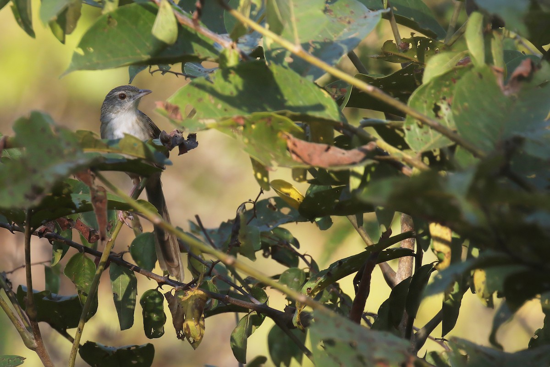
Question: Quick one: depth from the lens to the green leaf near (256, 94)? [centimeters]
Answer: Approx. 61.1 cm.

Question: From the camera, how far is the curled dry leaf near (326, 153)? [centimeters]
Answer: Approx. 58.4 cm.

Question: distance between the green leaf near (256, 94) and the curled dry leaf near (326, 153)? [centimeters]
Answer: Approx. 7.1 cm.

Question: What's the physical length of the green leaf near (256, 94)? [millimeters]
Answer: Approx. 112 mm.

